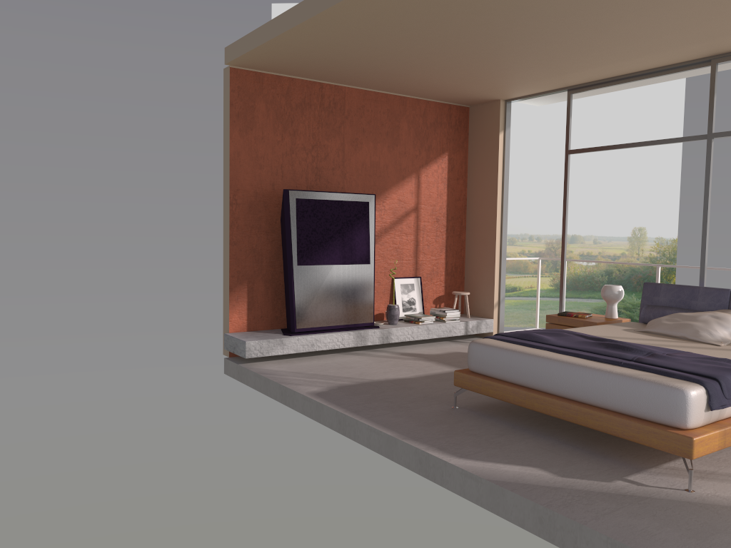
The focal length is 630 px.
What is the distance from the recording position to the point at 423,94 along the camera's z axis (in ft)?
26.4

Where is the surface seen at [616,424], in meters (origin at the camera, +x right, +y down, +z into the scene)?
(1.55, 0.93, 3.91)

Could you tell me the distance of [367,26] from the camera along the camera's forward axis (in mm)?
5379

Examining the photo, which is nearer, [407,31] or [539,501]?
[539,501]

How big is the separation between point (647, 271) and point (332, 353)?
20701mm

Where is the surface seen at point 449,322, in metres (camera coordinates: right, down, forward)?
(1.06, 0.62, 8.03)

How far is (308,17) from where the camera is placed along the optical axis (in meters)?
5.22

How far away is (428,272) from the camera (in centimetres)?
852

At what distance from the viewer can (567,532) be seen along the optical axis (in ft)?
10.5

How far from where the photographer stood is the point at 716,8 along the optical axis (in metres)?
4.82

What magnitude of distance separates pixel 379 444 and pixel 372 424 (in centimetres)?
17

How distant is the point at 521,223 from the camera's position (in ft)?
81.7

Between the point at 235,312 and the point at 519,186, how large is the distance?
776 inches

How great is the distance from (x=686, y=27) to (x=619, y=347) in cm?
283

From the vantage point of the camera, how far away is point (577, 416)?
4.15 metres

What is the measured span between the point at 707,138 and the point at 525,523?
455cm

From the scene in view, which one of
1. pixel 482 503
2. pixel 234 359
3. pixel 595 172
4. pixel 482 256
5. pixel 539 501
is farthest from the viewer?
pixel 595 172

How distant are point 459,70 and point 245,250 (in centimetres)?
304

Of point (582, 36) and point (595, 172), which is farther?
point (595, 172)

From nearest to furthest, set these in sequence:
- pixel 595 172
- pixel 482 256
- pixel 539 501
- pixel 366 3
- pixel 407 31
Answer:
pixel 539 501
pixel 366 3
pixel 407 31
pixel 482 256
pixel 595 172

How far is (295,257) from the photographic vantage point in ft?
22.6

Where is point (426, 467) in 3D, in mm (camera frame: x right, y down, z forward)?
(396, 1256, 4103)

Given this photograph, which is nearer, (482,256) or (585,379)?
(585,379)
